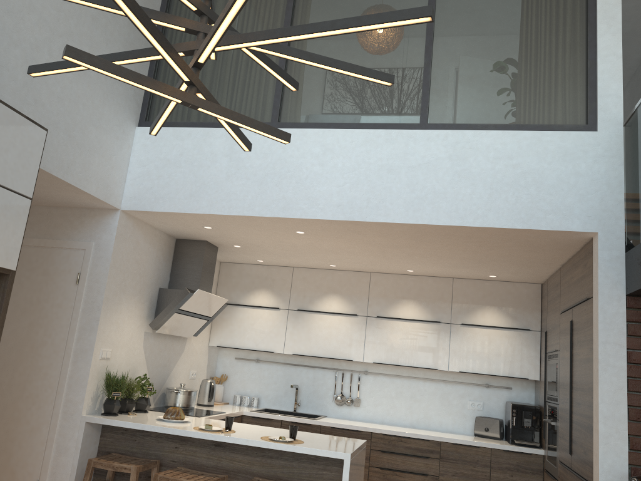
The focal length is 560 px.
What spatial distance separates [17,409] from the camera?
4.13 m

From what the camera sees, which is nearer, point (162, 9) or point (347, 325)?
point (162, 9)

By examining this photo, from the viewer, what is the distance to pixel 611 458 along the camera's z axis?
3.27m

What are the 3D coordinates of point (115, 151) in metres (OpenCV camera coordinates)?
(-1.57, -0.68, 4.25)

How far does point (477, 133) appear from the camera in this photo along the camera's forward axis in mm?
3899

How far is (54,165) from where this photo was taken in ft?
11.8

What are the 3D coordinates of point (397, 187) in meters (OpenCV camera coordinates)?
(0.55, -0.37, 3.92)

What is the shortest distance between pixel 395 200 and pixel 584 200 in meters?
1.23

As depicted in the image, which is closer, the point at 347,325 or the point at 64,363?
the point at 64,363

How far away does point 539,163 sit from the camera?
12.3 ft

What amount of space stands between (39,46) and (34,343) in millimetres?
2188

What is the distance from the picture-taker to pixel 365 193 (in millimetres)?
3964

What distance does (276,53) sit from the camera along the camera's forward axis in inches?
58.5

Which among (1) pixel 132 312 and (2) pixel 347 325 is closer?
(1) pixel 132 312

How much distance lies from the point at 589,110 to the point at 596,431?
2.09 meters

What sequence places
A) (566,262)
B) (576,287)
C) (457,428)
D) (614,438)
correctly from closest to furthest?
(614,438) → (576,287) → (566,262) → (457,428)

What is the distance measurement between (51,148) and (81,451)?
7.03 feet

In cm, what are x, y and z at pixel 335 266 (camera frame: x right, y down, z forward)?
(16, 27, 582)

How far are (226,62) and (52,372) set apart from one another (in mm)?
2755

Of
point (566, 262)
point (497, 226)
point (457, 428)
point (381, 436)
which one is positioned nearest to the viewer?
point (497, 226)

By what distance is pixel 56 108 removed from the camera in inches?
142

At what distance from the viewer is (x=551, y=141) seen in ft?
12.4

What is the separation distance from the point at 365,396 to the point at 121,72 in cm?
520
